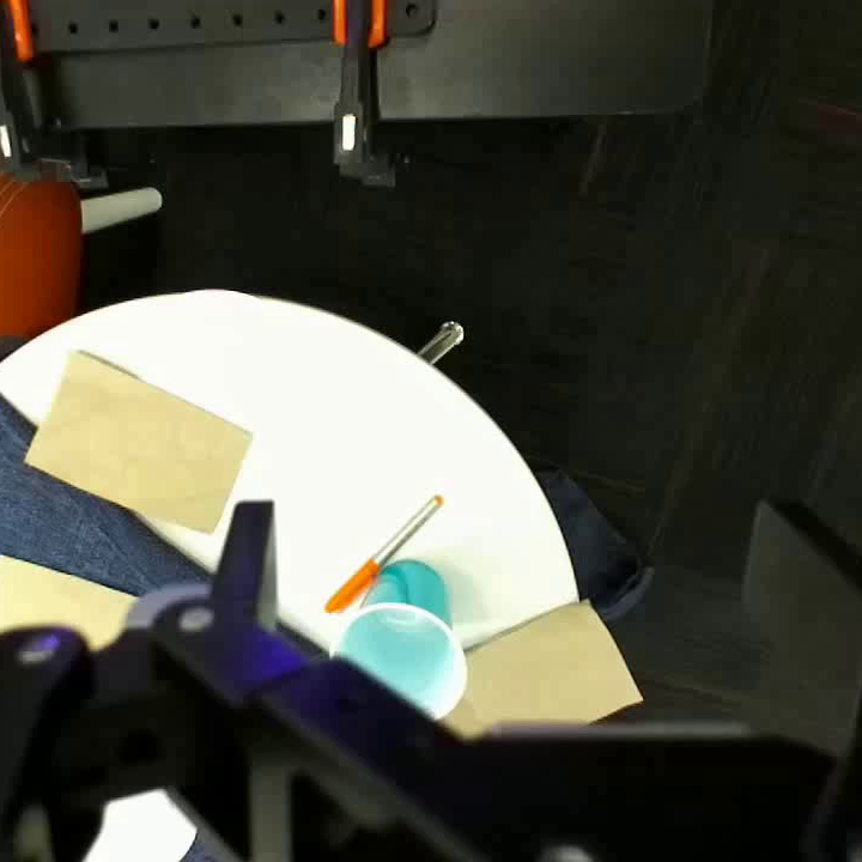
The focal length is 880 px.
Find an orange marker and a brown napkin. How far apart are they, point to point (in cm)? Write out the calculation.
Orange marker: pixel (363, 578), depth ≈ 73.3 cm
Brown napkin: pixel (128, 441), depth ≈ 71.8 cm
Difference across the image ≈ 22.4 cm
Depth difference = 73.3 − 71.8 = 1.5 cm
Total distance = √(difference across the image² + depth difference²) = √(22.4² + 1.5²) = 22.5 cm
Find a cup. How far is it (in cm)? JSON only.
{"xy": [400, 642], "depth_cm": 73.3}
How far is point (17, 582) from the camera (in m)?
0.771
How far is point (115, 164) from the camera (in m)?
1.472
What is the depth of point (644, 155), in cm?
137.1
